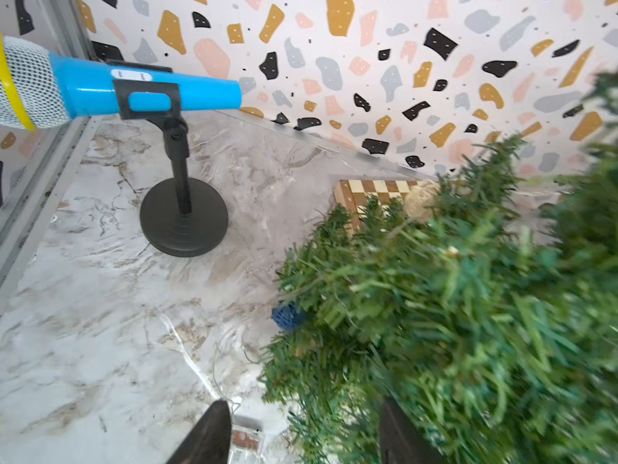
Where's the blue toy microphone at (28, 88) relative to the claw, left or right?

left

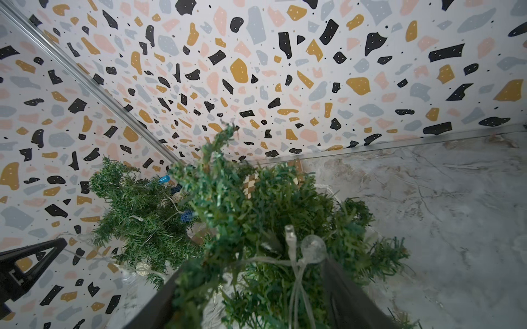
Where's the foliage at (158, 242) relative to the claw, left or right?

left

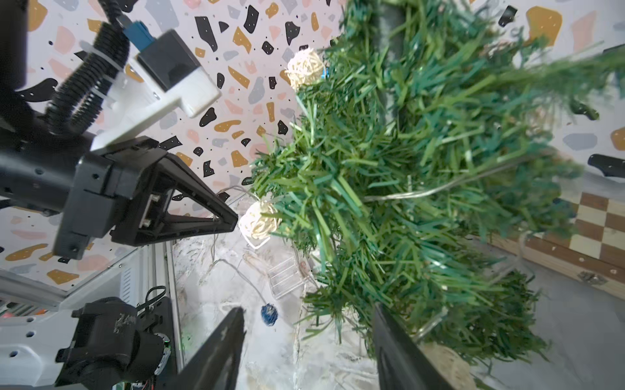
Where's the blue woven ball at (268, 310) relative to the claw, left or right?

left

